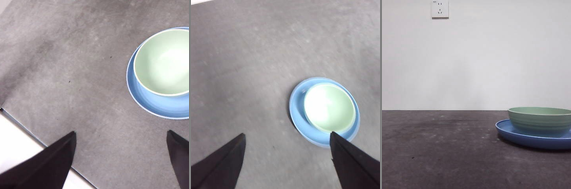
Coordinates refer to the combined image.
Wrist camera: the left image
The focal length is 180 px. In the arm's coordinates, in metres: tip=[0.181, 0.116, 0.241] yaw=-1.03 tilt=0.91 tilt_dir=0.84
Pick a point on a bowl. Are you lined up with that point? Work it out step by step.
Bowl: at (173, 61)
Where the gripper would land if it went straight down: (166, 166)
Error right in the image ≈ 0.038 m
Error up in the image ≈ 0.209 m
Image right, in the arm's axes = (cos(yaw), sin(yaw)) = (cos(-1.03), sin(-1.03)) = (0.515, -0.857)
Image up, in the arm's axes = (-sin(yaw), cos(yaw)) = (0.857, 0.515)
Move = error right * image right + error up * image up = 0.038 * (0.515, -0.857) + 0.209 * (0.857, 0.515) = (0.199, 0.075) m
Target = tip + move = (0.181, 0.116) + (0.199, 0.075) = (0.380, 0.191) m
Length of the move = sqrt(0.199^2 + 0.075^2) = 0.213 m
Lined up (within 0.02 m)? 0.213 >= 0.02, so no
